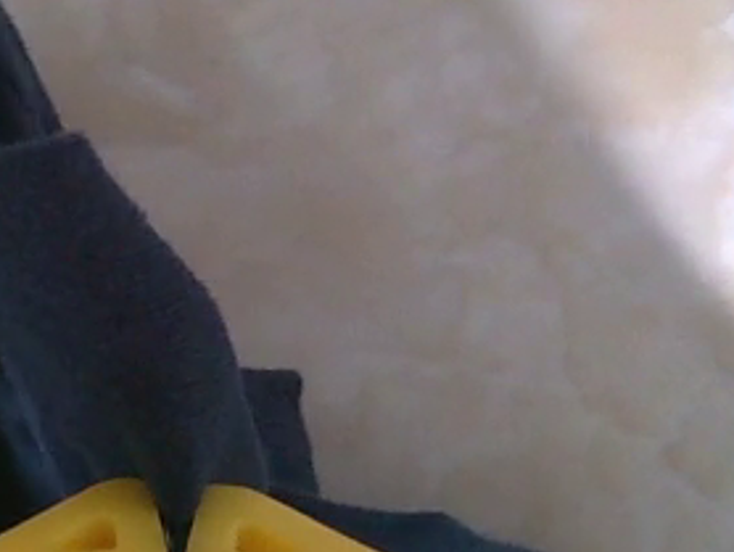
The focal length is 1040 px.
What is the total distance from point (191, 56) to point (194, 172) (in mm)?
24

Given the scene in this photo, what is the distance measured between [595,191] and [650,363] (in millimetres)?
43

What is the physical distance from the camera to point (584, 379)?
0.25 metres

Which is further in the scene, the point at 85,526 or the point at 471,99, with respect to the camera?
the point at 471,99

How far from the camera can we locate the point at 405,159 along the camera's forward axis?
228 mm

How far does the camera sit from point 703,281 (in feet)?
0.83

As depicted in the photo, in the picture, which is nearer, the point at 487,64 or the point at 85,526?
the point at 85,526

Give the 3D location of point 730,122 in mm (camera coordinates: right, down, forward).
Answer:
(80, -35, 248)

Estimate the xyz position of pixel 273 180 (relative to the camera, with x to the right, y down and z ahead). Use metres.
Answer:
(-0.020, -0.020, 0.221)

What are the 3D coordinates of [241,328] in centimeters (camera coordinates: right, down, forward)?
(-2.7, 1.1, 22.6)

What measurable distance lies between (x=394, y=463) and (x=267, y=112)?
0.08m

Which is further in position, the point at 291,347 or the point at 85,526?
the point at 291,347

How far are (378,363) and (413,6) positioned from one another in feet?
0.26

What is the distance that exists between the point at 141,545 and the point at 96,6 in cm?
14.9

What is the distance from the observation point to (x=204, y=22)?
0.689ft

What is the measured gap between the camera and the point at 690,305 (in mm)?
255

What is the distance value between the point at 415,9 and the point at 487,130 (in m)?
0.03

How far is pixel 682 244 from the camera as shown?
0.25 metres

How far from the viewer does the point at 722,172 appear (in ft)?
0.82

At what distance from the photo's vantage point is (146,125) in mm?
211

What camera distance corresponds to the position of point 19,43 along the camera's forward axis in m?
0.20
